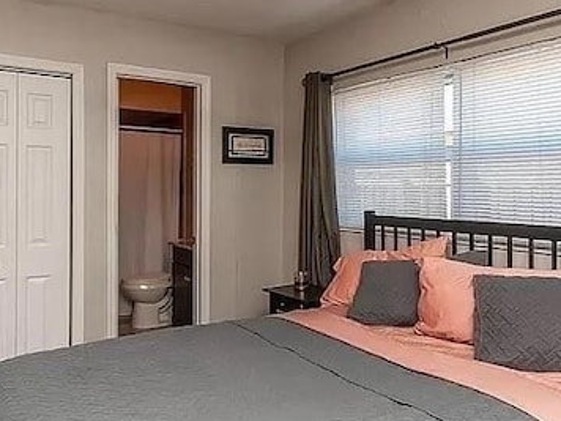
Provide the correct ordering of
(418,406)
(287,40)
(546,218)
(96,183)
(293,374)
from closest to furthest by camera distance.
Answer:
(418,406) → (293,374) → (546,218) → (96,183) → (287,40)

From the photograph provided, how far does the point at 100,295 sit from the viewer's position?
3.63 meters

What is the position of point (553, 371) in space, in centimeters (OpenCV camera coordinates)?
(92, 54, 199)

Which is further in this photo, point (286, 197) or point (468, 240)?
point (286, 197)

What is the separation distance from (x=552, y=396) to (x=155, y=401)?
120cm

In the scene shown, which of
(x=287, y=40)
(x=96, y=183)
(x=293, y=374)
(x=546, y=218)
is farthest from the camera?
(x=287, y=40)

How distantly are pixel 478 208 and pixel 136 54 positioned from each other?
2323 mm

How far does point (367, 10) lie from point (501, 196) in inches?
58.3

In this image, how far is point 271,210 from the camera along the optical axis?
436 cm

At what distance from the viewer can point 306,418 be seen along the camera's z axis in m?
1.63

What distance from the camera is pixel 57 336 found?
3516mm

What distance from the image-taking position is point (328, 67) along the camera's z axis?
12.9 feet

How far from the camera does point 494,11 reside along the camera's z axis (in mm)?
2816

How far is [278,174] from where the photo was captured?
4389mm

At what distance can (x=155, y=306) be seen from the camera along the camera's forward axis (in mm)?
5337

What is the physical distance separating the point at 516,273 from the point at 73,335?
2601 mm

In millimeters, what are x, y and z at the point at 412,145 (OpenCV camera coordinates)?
(765, -380, 3346)

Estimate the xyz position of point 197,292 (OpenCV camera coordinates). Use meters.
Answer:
(-0.59, 0.58, 4.07)

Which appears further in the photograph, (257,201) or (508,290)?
(257,201)

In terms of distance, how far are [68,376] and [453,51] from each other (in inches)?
95.8

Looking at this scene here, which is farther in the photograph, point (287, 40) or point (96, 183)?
point (287, 40)

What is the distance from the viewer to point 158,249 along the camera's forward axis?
5.86m

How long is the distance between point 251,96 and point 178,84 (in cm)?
57
